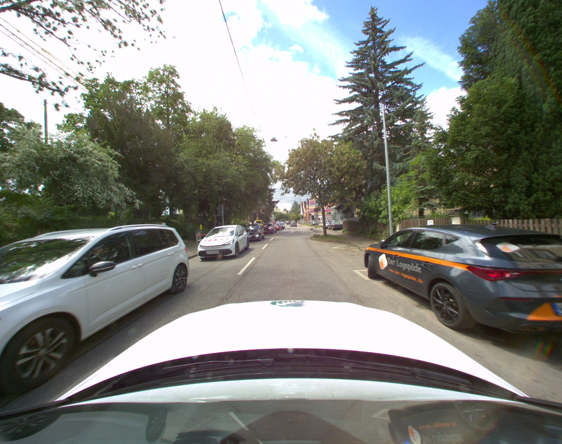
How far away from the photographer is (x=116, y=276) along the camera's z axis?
3140 millimetres

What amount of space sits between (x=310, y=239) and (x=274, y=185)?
20.7m

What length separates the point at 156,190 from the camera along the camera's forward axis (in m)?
16.2

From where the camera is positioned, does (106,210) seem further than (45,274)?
Yes

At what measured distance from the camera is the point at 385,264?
479 cm

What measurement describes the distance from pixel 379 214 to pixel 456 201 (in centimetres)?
701

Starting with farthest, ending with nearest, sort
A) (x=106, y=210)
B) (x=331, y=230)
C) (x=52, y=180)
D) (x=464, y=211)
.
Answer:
(x=331, y=230) → (x=106, y=210) → (x=52, y=180) → (x=464, y=211)

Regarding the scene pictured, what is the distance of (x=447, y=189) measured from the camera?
6.95m

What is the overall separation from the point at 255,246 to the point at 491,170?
37.0ft

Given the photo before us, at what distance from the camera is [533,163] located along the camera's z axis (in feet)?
19.1

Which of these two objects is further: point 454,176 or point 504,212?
point 454,176

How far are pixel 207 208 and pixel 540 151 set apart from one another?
85.3 ft

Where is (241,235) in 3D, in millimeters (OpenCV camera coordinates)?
(-2319, 788, 11184)

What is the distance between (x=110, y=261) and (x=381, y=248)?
16.8ft

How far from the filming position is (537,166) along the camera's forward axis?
18.6 feet

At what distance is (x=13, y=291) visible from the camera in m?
2.10

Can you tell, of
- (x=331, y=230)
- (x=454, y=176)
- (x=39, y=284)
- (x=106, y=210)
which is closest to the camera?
(x=39, y=284)

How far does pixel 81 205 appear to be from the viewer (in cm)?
1039

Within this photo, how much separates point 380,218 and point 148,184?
16854 millimetres

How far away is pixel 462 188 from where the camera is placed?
24.2 feet

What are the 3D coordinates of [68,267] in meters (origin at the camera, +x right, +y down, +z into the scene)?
(-2.68, 0.57, 2.60)

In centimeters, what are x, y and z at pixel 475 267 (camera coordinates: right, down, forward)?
(242, 59, 268)

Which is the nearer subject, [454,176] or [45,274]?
[45,274]
